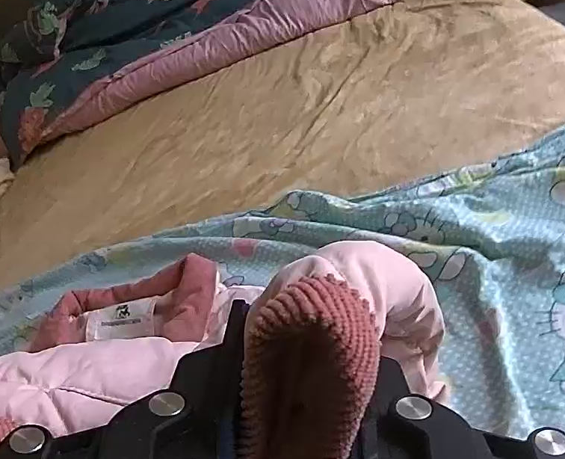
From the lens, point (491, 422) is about 260 millimetres away.
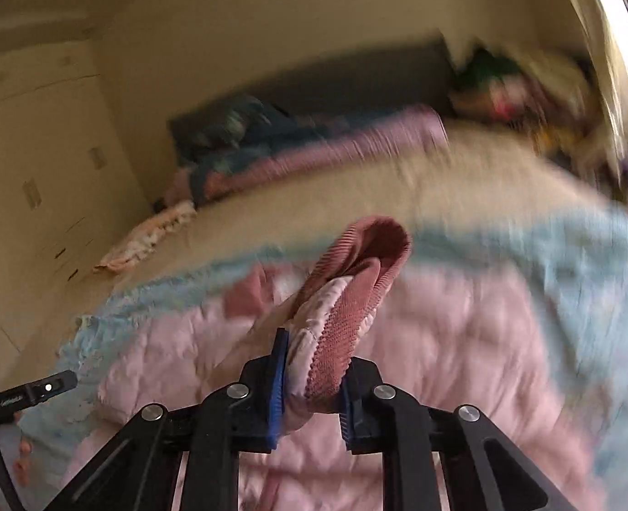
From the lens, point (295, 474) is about 175 millimetres away.
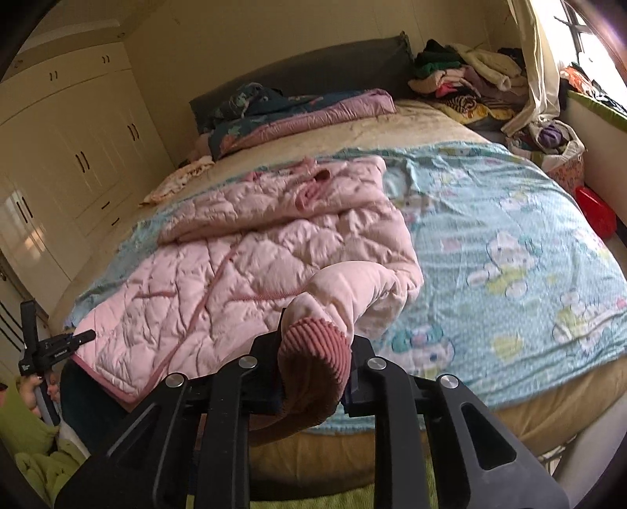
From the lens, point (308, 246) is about 309 millimetres away.
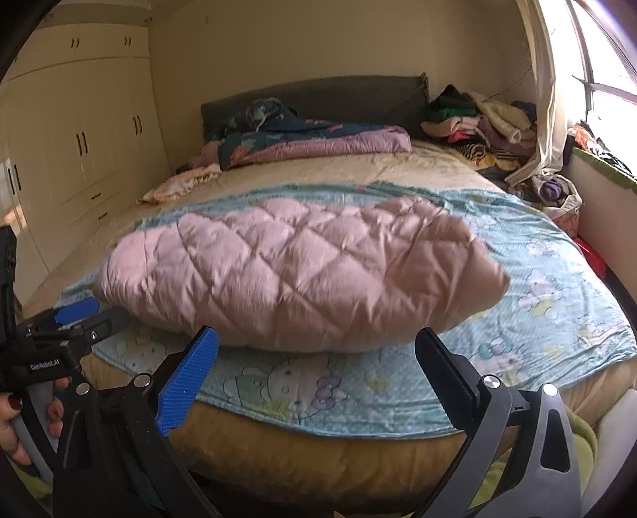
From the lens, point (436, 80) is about 1641 millimetres away.
